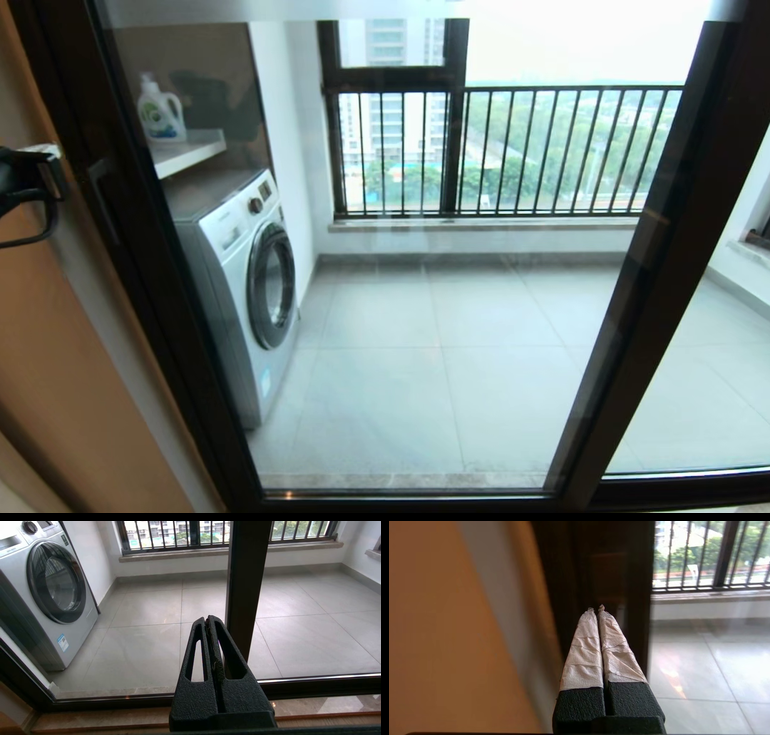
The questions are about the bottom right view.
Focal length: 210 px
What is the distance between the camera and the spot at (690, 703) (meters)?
Close to 1.415 m.
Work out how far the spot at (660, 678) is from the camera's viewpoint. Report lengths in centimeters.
164.6 cm from the camera.
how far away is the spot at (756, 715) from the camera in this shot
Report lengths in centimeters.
Maybe 126.1 cm.
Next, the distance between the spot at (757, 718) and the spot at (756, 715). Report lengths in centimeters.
About 2.1 cm.
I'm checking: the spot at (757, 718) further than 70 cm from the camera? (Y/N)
Y
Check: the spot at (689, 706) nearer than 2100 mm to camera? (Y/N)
Y
